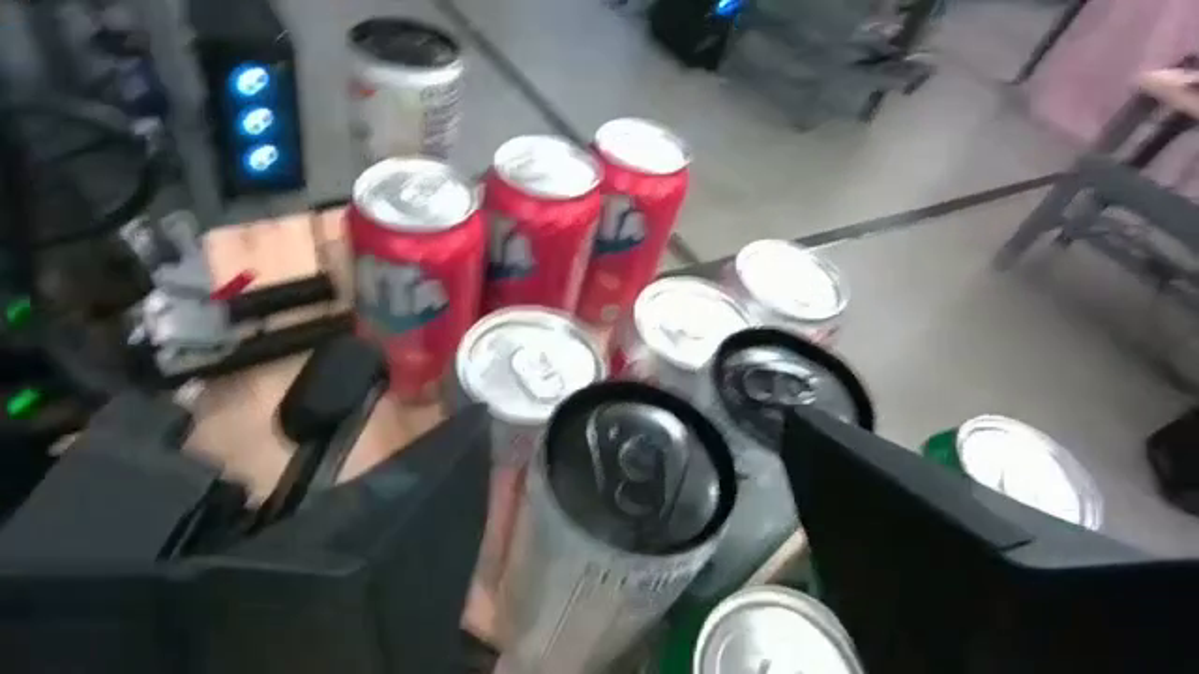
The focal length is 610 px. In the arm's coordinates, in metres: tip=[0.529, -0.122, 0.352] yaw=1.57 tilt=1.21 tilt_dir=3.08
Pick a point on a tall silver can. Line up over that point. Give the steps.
Tall silver can: pixel (628, 495)
Going straight down, the gripper lands at: (584, 620)
Offset right in the image ≈ 0.006 m
Offset up in the image ≈ 0.018 m
Image right, in the arm's axes = (cos(yaw), sin(yaw)) = (cos(1.57), sin(1.57)) = (0.001, 1.000)
Image up, in the arm's axes = (-sin(yaw), cos(yaw)) = (-1.000, 0.001)
Move = offset right · image right + offset up · image up = 0.006 · (0.001, 1.000) + 0.018 · (-1.000, 0.001) = (-0.018, 0.006) m
Goal = tip + move = (0.529, -0.122) + (-0.018, 0.006) = (0.511, -0.116) m
Distance to move = √((-0.018)² + 0.006²) = 0.019 m
Lined up already (within 0.02 m)? 0.019 < 0.02, so yes
